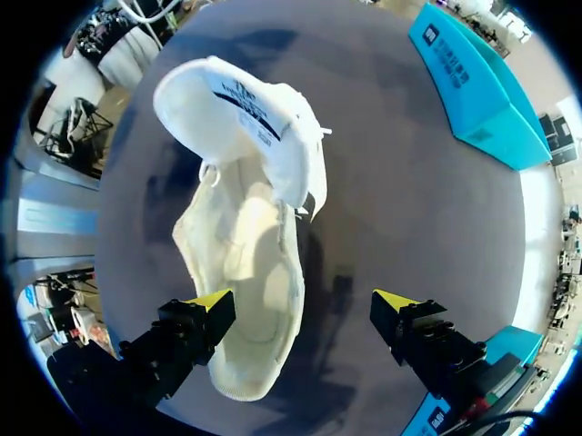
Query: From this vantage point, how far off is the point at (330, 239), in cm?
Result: 21.0 centimetres
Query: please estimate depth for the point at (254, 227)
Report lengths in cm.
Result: 20.0 centimetres
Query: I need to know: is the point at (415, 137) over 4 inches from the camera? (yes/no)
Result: yes
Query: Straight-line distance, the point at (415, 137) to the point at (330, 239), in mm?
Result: 196 millimetres
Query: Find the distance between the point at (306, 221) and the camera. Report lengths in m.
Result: 0.210 metres
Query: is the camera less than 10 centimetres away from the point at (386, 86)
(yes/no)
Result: no
